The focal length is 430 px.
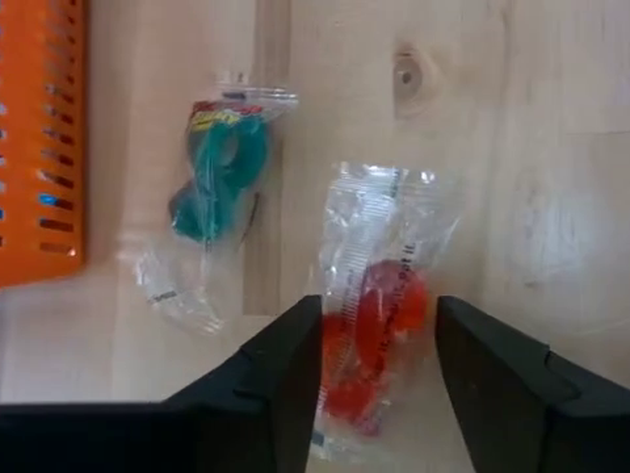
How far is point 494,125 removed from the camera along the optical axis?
0.350ft

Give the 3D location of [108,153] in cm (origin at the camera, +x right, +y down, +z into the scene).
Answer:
(-6.8, -2.7, 14.4)

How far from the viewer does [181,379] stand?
12.6 cm

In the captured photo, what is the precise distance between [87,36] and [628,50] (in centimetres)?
16.6

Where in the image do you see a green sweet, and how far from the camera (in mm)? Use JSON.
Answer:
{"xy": [221, 166], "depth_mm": 118}

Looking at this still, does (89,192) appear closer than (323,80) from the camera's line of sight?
No

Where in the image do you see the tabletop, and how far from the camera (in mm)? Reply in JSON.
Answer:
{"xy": [578, 171], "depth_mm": 99}

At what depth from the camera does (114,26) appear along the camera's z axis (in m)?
0.149

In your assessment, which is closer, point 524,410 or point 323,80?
point 524,410

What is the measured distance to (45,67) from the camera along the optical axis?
132 mm

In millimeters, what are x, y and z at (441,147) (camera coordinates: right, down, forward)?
(33, -23, 110)

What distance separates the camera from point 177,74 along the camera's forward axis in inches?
5.48

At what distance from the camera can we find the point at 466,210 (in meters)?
0.107

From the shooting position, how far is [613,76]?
0.099 meters

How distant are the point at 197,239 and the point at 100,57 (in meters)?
0.079

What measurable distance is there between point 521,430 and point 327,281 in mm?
61

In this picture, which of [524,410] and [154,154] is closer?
[524,410]

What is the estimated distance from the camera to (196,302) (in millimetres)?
127

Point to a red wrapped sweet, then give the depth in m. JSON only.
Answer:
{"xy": [372, 309], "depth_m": 0.105}

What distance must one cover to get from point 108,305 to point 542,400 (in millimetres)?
126
